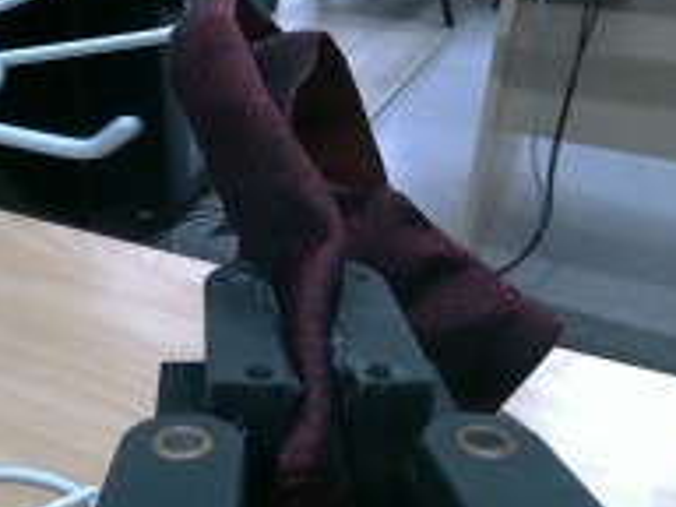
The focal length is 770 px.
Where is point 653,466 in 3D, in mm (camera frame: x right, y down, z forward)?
(139, 96, 361)

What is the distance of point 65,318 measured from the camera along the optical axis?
1.398ft

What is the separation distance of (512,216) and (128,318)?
4.960 feet

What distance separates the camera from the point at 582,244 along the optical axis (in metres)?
1.82

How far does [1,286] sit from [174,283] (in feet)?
0.35

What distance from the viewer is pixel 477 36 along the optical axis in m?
3.07

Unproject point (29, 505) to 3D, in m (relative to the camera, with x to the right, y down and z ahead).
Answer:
(-0.132, 0.108, 0.310)

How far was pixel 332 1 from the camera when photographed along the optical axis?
349.7 cm

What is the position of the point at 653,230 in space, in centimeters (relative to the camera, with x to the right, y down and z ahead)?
(71.5, -5.0, 189.1)

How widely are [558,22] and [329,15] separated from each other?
2.12 meters

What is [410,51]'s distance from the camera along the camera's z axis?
2935 millimetres

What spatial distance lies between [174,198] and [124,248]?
1.26 m

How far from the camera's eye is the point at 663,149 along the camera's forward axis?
4.591 feet

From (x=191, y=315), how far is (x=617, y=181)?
1.85 meters

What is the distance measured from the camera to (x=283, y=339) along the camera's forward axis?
89 millimetres

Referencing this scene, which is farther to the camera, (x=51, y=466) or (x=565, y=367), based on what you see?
(x=565, y=367)

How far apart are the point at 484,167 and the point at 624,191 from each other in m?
0.65

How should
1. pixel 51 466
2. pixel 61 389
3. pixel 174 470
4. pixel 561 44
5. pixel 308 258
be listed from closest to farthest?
pixel 174 470 → pixel 308 258 → pixel 51 466 → pixel 61 389 → pixel 561 44

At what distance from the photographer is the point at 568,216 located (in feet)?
6.34

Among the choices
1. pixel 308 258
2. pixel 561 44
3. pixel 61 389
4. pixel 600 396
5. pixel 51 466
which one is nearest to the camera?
pixel 308 258

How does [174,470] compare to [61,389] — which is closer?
[174,470]

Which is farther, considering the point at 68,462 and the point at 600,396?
the point at 600,396

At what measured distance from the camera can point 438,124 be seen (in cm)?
234.9
